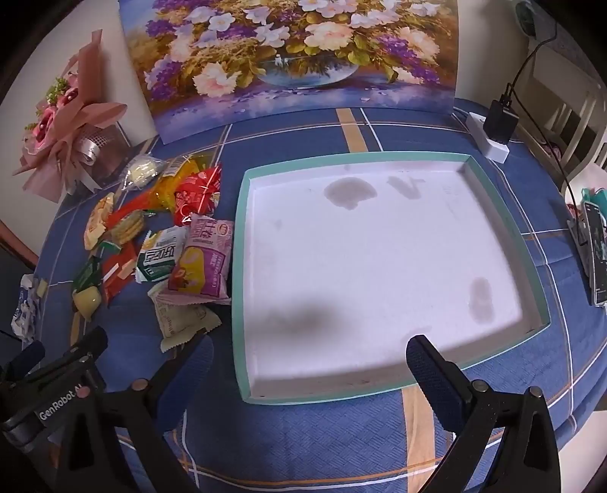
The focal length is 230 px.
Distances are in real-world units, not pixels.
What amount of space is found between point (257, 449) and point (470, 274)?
25.4 centimetres

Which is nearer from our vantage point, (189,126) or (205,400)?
(205,400)

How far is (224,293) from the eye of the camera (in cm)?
17.9

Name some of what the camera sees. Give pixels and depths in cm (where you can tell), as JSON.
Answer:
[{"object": "flower painting", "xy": [288, 54]}, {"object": "phone", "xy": [598, 255]}, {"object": "pink packet", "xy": [203, 262], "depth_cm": 17.9}, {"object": "charger", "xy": [496, 124]}]

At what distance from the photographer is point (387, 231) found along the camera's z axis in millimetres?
221

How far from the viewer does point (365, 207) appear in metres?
0.237

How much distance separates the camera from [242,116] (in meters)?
0.350

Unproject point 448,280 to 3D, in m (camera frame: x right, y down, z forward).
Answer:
(0.134, 0.013, 0.193)

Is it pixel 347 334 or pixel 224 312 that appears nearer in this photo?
pixel 347 334

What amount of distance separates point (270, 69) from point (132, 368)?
46.8cm

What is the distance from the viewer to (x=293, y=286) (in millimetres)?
207

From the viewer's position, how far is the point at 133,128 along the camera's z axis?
374mm

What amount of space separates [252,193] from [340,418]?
244 mm

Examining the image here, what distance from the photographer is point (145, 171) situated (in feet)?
0.953

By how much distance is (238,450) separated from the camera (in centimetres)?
14.7

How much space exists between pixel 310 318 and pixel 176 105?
44.2 centimetres

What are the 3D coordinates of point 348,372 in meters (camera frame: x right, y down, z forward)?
(0.033, 0.085, 0.171)

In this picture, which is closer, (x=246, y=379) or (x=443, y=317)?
(x=246, y=379)
